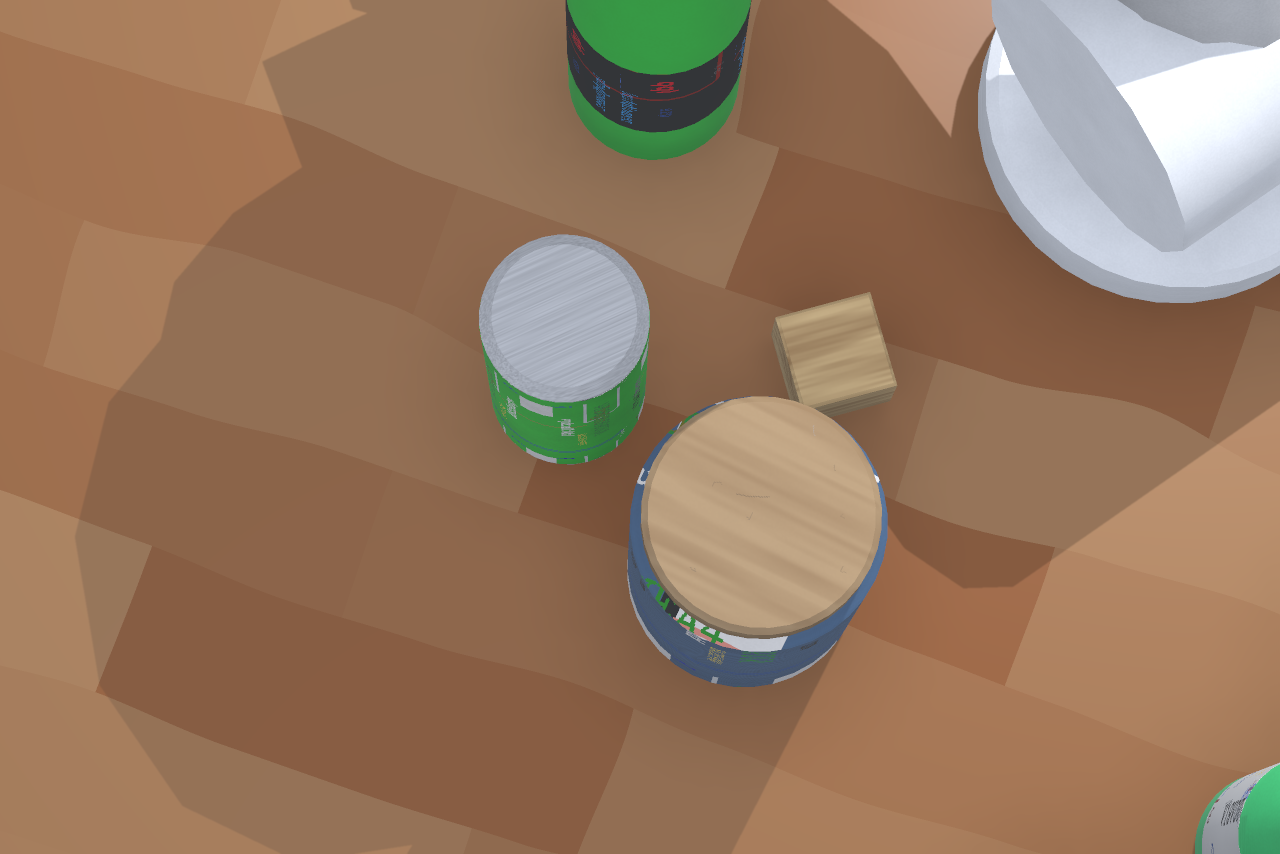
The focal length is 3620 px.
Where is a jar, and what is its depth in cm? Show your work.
Position in the image: (753, 540)
Edge pixels: (640, 473), (859, 605)
Size in pixels = √((859 − 640)² + (605 − 473)²) = 256 px
True size ≈ 7.9 cm
Distance = focal length × true size / size in pixels = 3620 × 7.9 / 256 = 111.7 cm
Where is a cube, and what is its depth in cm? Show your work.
Position in the image: (835, 356)
Edge pixels: (819, 305), (848, 411)
Size in pixels = √((848 − 819)² + (411 − 305)²) = 110 px
True size ≈ 3.8 cm
Distance = focal length × true size / size in pixels = 3620 × 3.8 / 110 = 125.1 cm
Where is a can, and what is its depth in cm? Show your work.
Position in the image: (565, 347)
Edge pixels: (483, 349), (647, 349)
Size in pixels = 647 − 483 = 164 px
True size ≈ 5.1 cm
Distance = focal length × true size / size in pixels = 3620 × 5.1 / 164 = 112.6 cm
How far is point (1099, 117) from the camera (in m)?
1.128
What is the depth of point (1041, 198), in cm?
122.7
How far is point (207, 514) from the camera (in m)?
1.241
